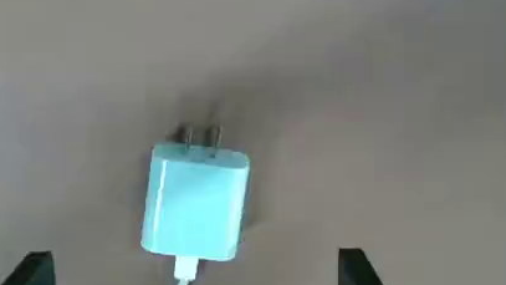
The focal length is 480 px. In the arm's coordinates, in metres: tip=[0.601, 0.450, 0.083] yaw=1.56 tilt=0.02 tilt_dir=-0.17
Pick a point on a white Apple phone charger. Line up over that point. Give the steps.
White Apple phone charger: at (197, 199)
Spot straight below the gripper: (207, 197)
Error right in the picture ≈ -0.004 m
Error up in the picture ≈ -0.001 m
Picture right, in the arm's axes = (cos(yaw), sin(yaw)) = (cos(1.56), sin(1.56)) = (0.011, 1.000)
Picture up, in the arm's axes = (-sin(yaw), cos(yaw)) = (-1.000, 0.011)
Move = error right * picture right + error up * picture up = -0.004 * (0.011, 1.000) + (-0.001) * (-1.000, 0.011) = (0.001, -0.004) m
Target = tip + move = (0.601, 0.450) + (0.001, -0.004) = (0.602, 0.446) m
Length of the move = sqrt(0.001^2 + (-0.004)^2) = 0.004 m
Lined up before moving (within 0.02 m)? 0.004 < 0.02, so yes
